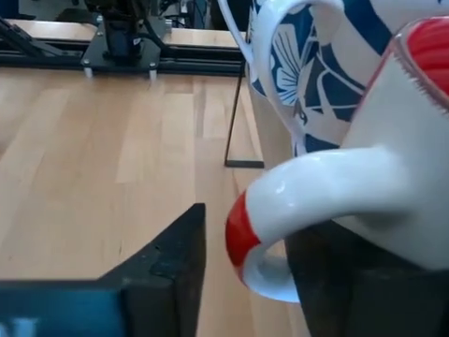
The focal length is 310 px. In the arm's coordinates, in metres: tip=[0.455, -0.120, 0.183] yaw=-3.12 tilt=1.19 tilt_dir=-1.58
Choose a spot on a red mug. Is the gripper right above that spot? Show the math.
Red mug: at (444, 123)
Where the gripper would land: below the picture
Offset right in the picture ≈ 0.027 m
Offset up in the picture ≈ -0.023 m (as if seen from straight overhead; perspective puts the point's pixel above the landing spot)
Picture right, in the arm's axes = (cos(yaw), sin(yaw)) = (cos(-3.12), sin(-3.12)) = (-1.000, -0.022)
Picture up, in the arm's axes = (-sin(yaw), cos(yaw)) = (0.022, -1.000)
Move = offset right × picture right + offset up × picture up = 0.027 × (-1.000, -0.022) + (-0.023) × (0.022, -1.000) = (-0.028, 0.022) m
New position = tip + move = (0.455, -0.120) + (-0.028, 0.022) = (0.427, -0.098) m
Length of the move = √((-0.028)² + 0.022²) = 0.036 m
Lined up (within 0.02 m)? 0.036 ≥ 0.02, so no
